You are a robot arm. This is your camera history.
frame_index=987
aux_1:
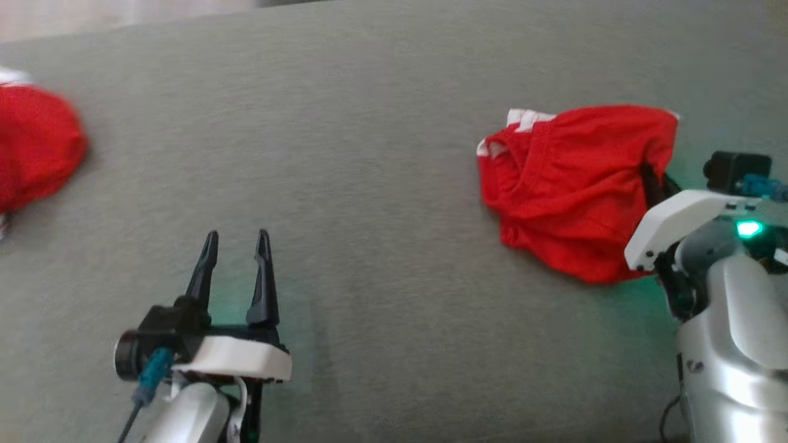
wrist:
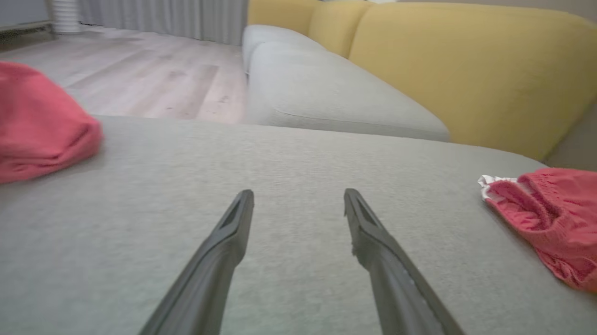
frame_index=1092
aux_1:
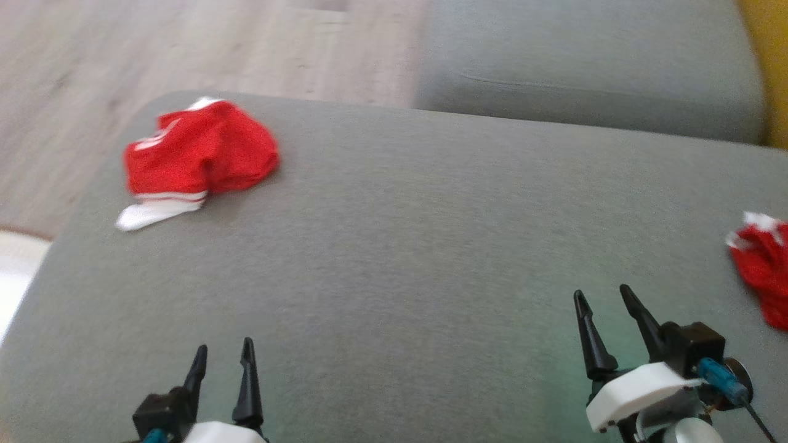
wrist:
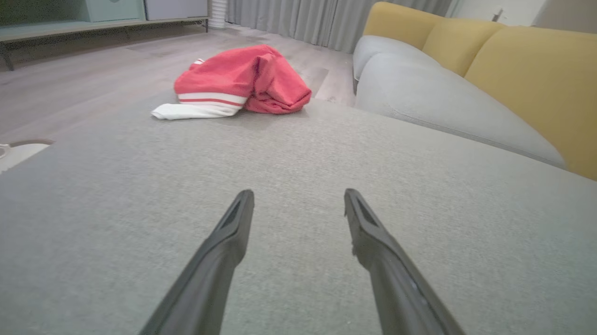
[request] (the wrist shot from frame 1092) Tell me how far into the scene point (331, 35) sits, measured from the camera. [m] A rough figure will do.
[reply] Point (331, 35) sits about 3.38 meters away.
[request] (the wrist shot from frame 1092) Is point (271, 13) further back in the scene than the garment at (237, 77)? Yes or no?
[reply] Yes
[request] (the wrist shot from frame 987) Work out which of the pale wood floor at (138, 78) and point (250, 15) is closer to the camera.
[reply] the pale wood floor at (138, 78)
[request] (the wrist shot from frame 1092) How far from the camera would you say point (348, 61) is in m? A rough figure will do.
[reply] Its depth is about 2.85 meters.
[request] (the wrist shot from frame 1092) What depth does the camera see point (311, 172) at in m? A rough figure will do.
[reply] Approximately 0.25 meters.
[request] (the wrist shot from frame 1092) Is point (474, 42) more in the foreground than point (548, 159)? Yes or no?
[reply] No
